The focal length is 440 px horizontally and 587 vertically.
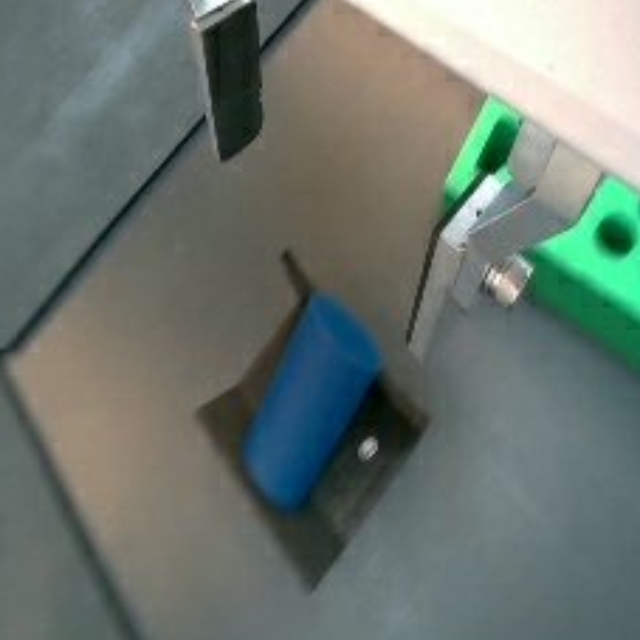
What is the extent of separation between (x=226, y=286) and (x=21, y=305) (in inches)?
7.37

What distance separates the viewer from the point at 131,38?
367 millimetres

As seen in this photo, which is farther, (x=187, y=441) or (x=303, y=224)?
(x=303, y=224)

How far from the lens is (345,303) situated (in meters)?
0.350

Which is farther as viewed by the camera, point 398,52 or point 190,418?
point 398,52

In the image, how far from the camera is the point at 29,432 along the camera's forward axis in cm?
36.3

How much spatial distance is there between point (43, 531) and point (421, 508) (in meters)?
0.280

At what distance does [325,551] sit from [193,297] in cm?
18.7

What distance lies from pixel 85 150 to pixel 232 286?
0.158 m

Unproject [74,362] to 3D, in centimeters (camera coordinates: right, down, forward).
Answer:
(-21.3, 2.8, 37.2)

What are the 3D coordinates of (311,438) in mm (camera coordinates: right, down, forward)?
(-5, 54, 268)

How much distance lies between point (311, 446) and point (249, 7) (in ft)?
0.620

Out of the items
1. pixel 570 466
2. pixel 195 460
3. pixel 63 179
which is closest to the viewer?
pixel 570 466

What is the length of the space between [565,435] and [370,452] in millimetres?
133

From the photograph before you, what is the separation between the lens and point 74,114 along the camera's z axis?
14.26 inches

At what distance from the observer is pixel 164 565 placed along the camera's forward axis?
32.5 centimetres

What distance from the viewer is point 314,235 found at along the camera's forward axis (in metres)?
0.367

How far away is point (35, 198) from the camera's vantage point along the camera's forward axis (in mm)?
363

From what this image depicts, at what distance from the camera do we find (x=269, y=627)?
0.306m

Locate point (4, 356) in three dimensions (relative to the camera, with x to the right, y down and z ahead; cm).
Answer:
(-28.5, 2.5, 38.3)

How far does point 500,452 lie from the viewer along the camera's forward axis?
311 millimetres

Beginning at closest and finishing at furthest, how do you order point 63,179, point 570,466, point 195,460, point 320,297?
point 320,297, point 570,466, point 195,460, point 63,179
